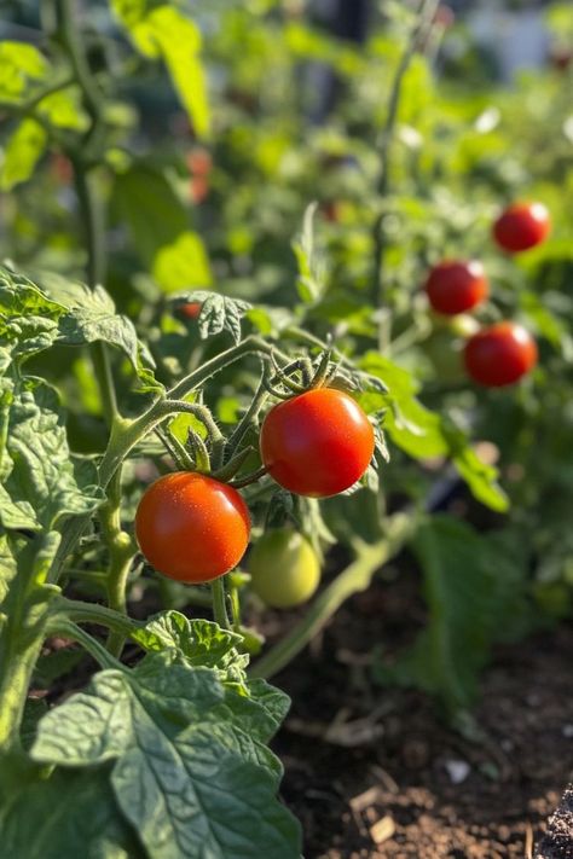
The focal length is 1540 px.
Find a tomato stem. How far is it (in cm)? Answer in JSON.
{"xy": [337, 595], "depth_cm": 56.4}
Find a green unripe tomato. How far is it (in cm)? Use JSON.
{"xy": [283, 568], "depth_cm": 49.4}
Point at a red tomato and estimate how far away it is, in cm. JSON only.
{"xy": [317, 442], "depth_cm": 40.0}
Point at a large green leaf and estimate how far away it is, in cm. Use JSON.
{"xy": [458, 608], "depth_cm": 61.8}
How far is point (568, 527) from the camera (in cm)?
67.5
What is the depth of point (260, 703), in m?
0.410
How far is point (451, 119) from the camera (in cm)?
73.5
